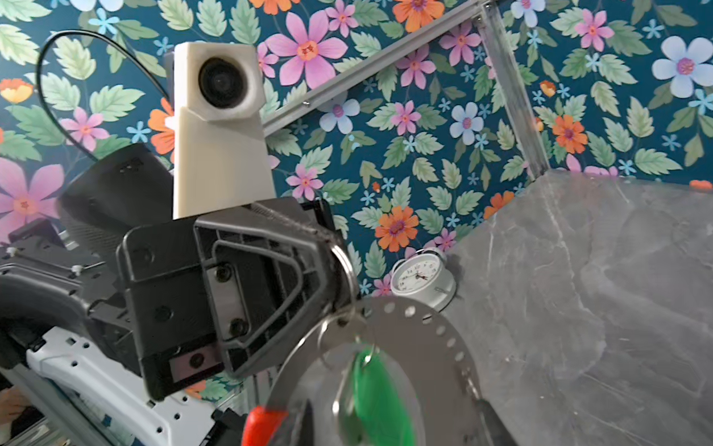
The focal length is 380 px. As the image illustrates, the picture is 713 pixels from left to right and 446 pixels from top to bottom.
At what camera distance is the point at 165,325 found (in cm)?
16.6

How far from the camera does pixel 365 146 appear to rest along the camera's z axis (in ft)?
2.588

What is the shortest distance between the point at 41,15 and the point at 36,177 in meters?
0.227

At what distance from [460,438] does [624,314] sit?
469mm

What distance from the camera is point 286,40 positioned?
0.701m

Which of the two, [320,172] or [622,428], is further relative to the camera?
[320,172]

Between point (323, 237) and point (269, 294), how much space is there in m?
0.054

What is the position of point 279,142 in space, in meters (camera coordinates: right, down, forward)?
(-0.142, -0.146, 0.736)

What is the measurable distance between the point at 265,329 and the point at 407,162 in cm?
71.1

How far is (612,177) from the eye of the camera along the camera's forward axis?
0.709 m

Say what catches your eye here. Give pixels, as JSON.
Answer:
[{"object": "green-headed key", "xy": [380, 432]}, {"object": "keyring", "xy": [450, 343]}]

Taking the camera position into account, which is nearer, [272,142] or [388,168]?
[272,142]

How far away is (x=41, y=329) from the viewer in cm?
39.3

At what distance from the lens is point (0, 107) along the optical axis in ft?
1.982

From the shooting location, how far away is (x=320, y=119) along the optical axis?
2.465 feet

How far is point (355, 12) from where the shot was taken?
0.726 metres

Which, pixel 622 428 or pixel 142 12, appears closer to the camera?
pixel 622 428

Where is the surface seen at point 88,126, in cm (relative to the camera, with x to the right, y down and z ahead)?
(-42.4, -14.8, 64.1)
